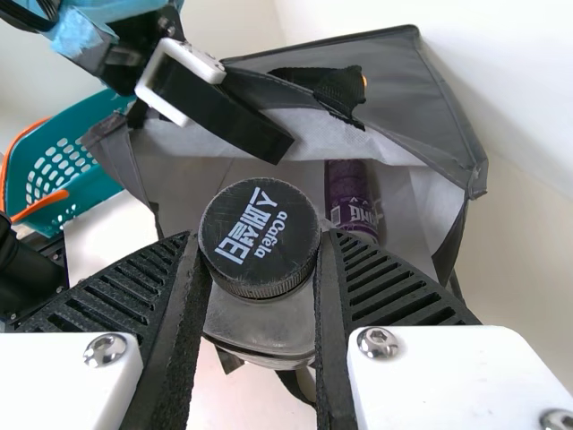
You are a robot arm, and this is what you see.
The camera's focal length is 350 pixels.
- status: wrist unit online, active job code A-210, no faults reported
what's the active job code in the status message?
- the active job code is A-210.
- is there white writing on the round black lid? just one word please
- yes
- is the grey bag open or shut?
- it's open
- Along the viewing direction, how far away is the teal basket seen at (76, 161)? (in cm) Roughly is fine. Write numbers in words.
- seventy-five centimetres
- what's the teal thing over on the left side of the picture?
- it's a plastic basket with holes in it and an orange handle.
